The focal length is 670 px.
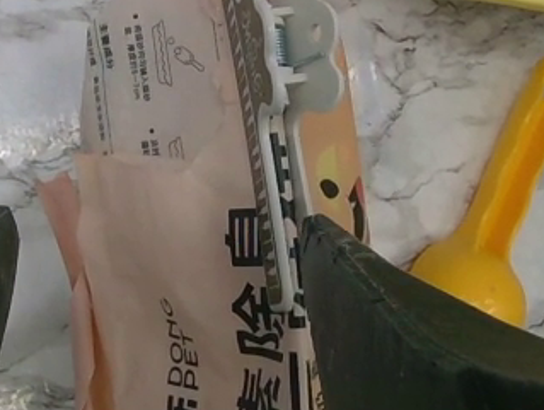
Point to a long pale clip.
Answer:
(275, 118)

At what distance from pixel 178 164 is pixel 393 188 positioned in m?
0.182

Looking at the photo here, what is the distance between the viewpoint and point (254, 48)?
189 mm

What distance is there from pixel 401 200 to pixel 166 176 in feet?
0.627

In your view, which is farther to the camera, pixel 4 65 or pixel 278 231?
pixel 4 65

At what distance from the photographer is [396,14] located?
38.3cm

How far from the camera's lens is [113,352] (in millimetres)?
255

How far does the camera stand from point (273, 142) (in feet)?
0.651

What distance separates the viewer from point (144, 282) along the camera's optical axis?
0.241m

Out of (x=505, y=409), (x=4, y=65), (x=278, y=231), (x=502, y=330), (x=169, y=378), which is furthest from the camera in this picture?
(x=4, y=65)

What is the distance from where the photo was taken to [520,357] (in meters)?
0.078

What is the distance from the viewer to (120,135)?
0.819 ft

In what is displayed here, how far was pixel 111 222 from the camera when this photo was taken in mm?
245

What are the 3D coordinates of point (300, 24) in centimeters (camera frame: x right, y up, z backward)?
(0.8, 5.2, -19.2)

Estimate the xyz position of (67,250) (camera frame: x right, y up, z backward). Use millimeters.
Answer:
(-84, -19, -270)

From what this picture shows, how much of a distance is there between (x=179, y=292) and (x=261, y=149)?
6.2 cm

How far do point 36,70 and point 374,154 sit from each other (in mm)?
190

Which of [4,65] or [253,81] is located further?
[4,65]
